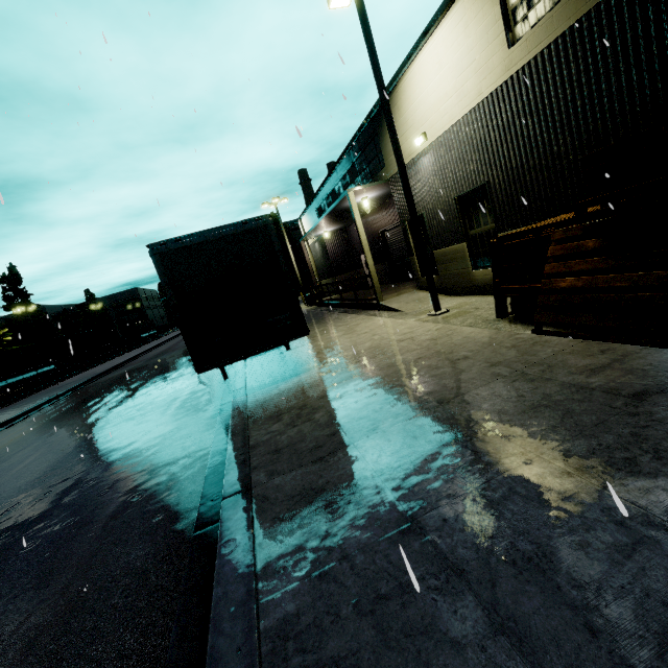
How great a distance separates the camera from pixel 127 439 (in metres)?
7.92

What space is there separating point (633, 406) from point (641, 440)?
58 cm

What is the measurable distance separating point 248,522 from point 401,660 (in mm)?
1831

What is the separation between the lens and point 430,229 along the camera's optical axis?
1292 centimetres

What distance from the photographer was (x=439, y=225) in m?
12.3

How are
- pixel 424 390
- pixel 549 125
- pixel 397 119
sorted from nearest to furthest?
1. pixel 424 390
2. pixel 549 125
3. pixel 397 119

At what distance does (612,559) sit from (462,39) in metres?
11.5

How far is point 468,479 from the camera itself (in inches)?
113

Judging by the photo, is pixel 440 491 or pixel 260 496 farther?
pixel 260 496

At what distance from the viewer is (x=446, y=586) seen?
204cm

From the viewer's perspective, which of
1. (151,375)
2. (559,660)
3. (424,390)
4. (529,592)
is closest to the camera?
(559,660)

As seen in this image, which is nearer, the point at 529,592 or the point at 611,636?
the point at 611,636

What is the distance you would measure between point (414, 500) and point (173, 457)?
4867mm

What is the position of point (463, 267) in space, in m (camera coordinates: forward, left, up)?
(11.84, -4.60, 2.35)

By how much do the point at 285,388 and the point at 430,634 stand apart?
552 cm

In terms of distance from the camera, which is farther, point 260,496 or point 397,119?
point 397,119

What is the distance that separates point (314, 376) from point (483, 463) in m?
4.69

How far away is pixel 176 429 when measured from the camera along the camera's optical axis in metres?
7.55

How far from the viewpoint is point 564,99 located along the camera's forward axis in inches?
276

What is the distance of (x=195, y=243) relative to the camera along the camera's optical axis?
7.02 m

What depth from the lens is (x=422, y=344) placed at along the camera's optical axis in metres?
7.14

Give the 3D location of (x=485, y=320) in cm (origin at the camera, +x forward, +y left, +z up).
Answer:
(830, -378, 32)

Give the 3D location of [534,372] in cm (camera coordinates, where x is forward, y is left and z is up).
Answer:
(439, -264, -50)
